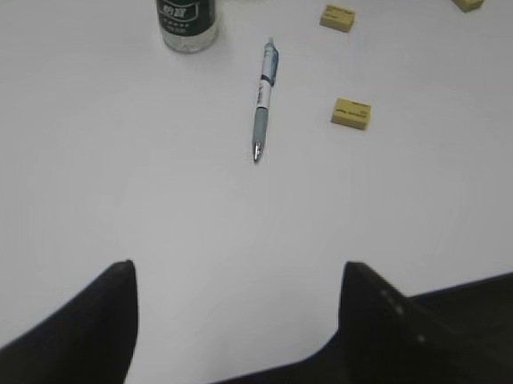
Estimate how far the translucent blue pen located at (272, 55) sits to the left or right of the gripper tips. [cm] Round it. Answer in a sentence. Lining my fingers up with the translucent blue pen takes a sideways move of 4 cm to the right.
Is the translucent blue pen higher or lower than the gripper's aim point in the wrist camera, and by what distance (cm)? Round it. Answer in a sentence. In the eye-in-hand camera, the up/down gap between the gripper's aim and the translucent blue pen is 3 cm up.
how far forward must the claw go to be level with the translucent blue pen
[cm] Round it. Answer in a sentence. In the gripper's forward direction, the gap from the tips to the translucent blue pen measures 36 cm.
